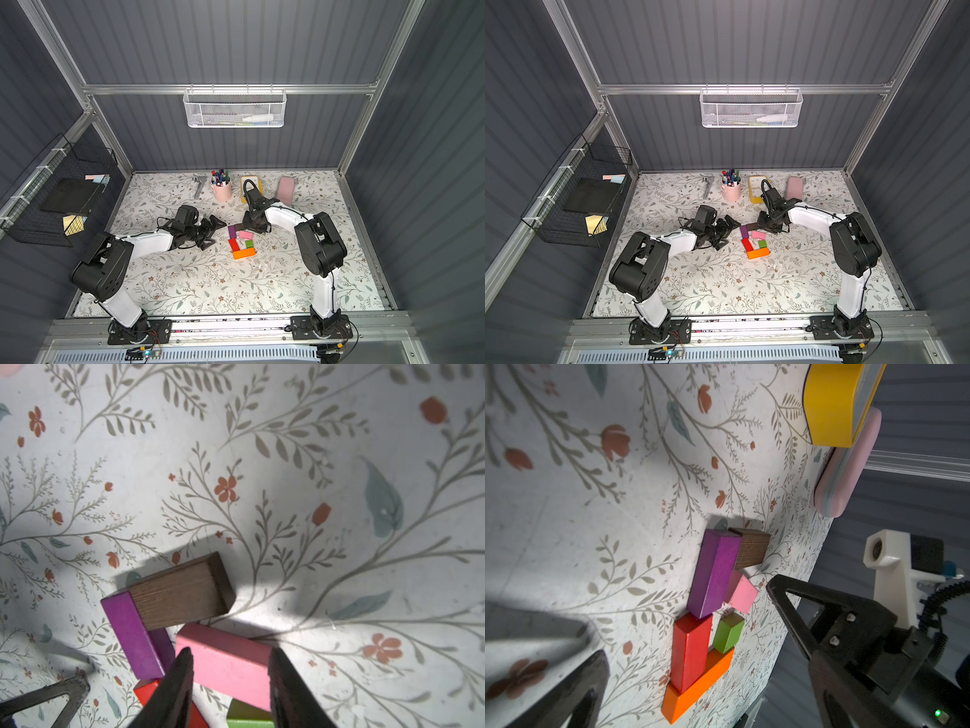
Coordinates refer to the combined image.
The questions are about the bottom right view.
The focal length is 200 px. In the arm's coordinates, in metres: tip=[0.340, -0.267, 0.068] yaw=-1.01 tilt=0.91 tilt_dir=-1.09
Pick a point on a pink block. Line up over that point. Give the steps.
Pink block: pixel (741, 592)
Where the gripper would land: (647, 610)
Error right in the image ≈ 0.082 m
Error up in the image ≈ -0.035 m (measured in the arm's xy plane; from this camera angle, the point appears above the landing spot)
Image right, in the arm's axes = (cos(yaw), sin(yaw)) = (cos(-1.01), sin(-1.01)) = (0.532, -0.847)
Image up, in the arm's axes = (-sin(yaw), cos(yaw)) = (0.847, 0.532)
Move = error right × image right + error up × image up = 0.082 × (0.532, -0.847) + (-0.035) × (0.847, 0.532) = (0.014, -0.088) m
New position = tip + move = (0.340, -0.267) + (0.014, -0.088) = (0.354, -0.355) m
Length of the move = √(0.014² + (-0.088)²) = 0.089 m
Lined up to begin with (within 0.02 m)? 0.089 ≥ 0.02, so no
